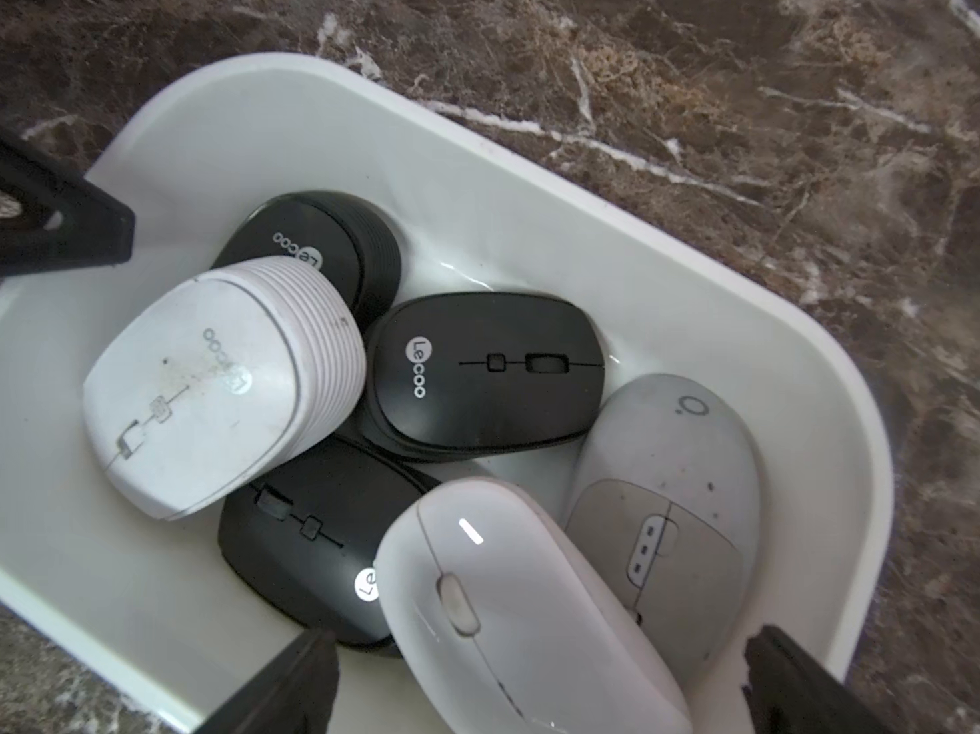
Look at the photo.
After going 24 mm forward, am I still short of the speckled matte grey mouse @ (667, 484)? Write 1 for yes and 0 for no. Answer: 1
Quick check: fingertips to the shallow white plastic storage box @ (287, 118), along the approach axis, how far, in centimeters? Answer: Approx. 12.3 cm.
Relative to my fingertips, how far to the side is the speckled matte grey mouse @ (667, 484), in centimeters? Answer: Looks like 4.2 cm right.
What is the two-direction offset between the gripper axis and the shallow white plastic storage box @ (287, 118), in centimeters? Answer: Go 9.0 cm left and 10.1 cm up.
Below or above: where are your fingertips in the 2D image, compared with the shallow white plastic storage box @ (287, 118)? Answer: The fingertips appear below the shallow white plastic storage box @ (287, 118) in the 2D image.
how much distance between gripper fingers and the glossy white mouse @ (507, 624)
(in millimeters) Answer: My estimate: 23 mm.
